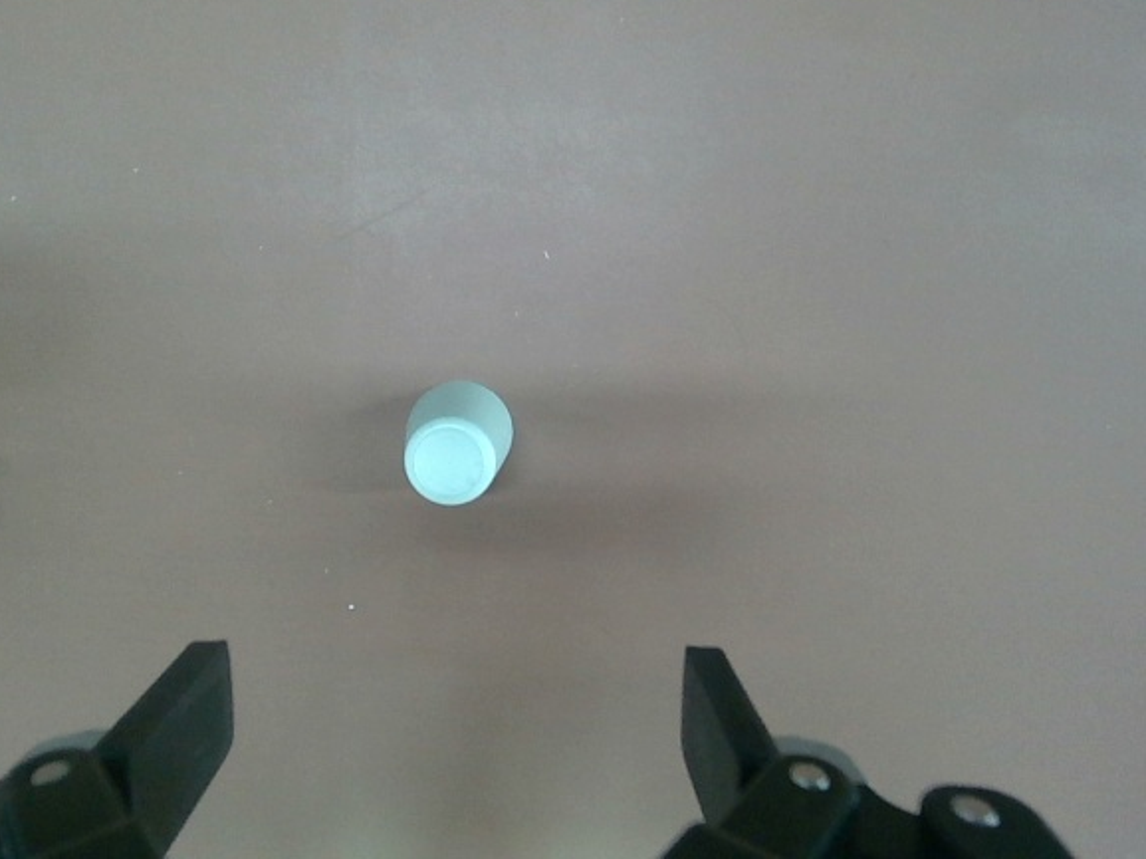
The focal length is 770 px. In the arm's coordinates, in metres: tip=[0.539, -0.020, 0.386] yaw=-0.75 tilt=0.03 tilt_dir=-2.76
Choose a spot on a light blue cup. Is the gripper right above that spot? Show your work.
Light blue cup: pixel (460, 421)
Going straight down, the gripper lands at: (502, 393)
Offset right in the image ≈ -0.024 m
Offset up in the image ≈ -0.005 m
Image right, in the arm's axes = (cos(yaw), sin(yaw)) = (cos(-0.75), sin(-0.75)) = (0.732, -0.682)
Image up, in the arm's axes = (-sin(yaw), cos(yaw)) = (0.682, 0.732)
Move = offset right · image right + offset up · image up = -0.024 · (0.732, -0.682) + (-0.005) · (0.682, 0.732) = (-0.021, 0.013) m
Goal = tip + move = (0.539, -0.020) + (-0.021, 0.013) = (0.518, -0.007) m
Length of the move = √((-0.021)² + 0.013²) = 0.025 m
Lined up (within 0.02 m)? 0.025 ≥ 0.02, so no
